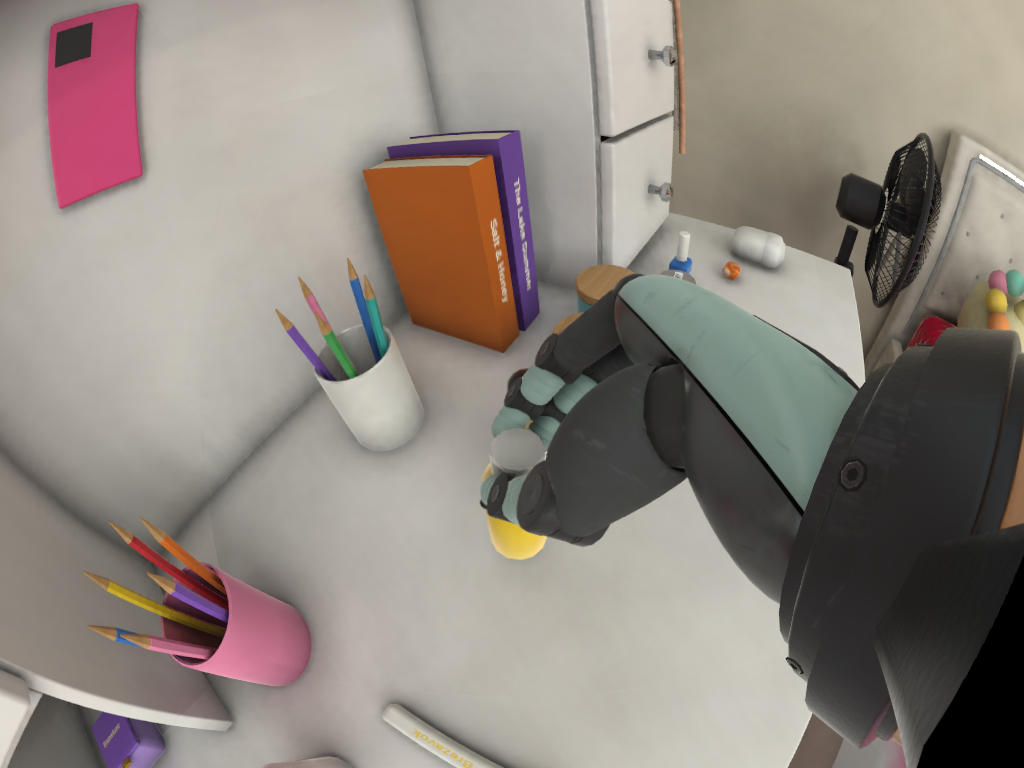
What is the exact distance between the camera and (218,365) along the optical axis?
0.988 feet

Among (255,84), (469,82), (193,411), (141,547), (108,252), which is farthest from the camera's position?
(469,82)

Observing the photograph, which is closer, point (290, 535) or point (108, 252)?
point (108, 252)

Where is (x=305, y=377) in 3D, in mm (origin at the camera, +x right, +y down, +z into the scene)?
(-226, -7, 395)

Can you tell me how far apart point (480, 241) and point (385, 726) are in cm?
37.7

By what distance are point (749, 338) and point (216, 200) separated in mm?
373

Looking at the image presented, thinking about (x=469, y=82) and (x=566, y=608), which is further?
(x=469, y=82)

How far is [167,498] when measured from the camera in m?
0.279

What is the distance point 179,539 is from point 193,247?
0.291m

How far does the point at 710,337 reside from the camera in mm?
70

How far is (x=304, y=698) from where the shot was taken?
19.5 centimetres

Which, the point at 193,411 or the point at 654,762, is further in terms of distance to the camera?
the point at 193,411

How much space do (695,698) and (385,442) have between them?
314mm

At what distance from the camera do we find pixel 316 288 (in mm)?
369

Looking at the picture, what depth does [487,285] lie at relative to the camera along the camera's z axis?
354 mm

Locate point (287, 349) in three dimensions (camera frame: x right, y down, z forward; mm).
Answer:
(-231, -36, 364)

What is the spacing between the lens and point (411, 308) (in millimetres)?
448

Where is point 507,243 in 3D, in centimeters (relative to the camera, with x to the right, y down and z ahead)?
(-0.4, -13.2, 35.8)

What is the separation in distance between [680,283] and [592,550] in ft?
0.723

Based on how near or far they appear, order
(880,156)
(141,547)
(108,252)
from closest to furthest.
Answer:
1. (141,547)
2. (108,252)
3. (880,156)

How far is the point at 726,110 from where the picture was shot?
0.911 meters

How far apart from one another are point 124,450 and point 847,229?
1.322 metres

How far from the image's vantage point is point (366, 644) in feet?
0.744
